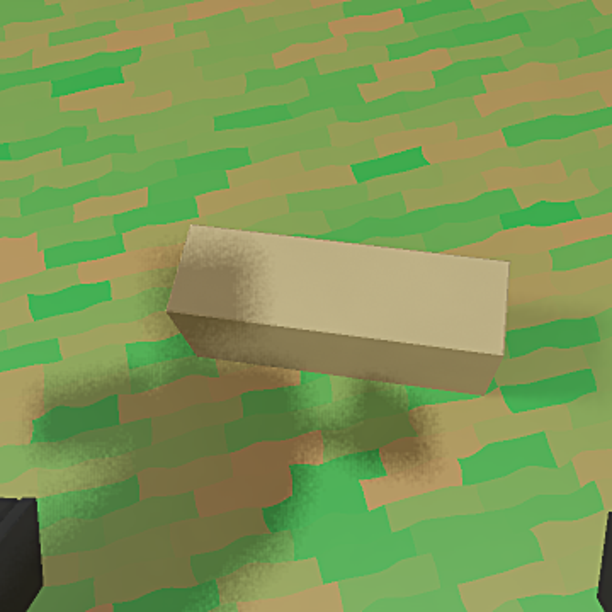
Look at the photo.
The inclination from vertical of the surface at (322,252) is 90 deg.
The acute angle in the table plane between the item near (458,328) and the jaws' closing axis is 8 deg.
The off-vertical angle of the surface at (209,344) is 0 deg.
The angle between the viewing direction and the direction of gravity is 25 deg.
